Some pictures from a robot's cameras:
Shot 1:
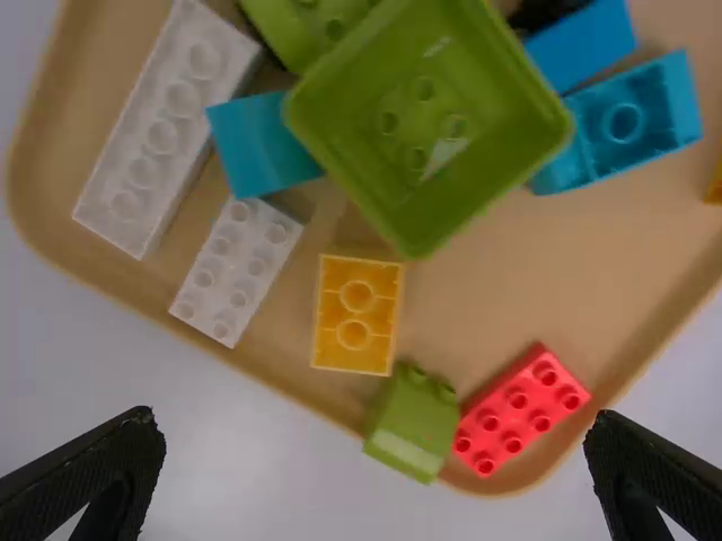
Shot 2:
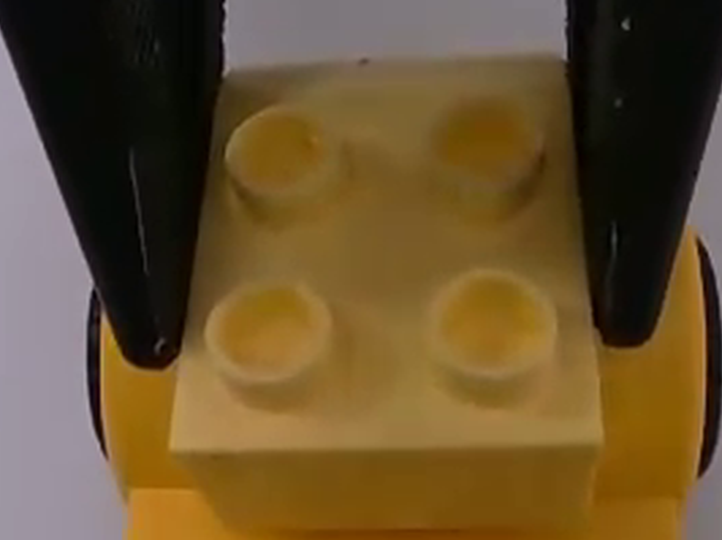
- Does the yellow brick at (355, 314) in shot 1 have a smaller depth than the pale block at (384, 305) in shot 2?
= no
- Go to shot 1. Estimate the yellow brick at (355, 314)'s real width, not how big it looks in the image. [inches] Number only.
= 1.3
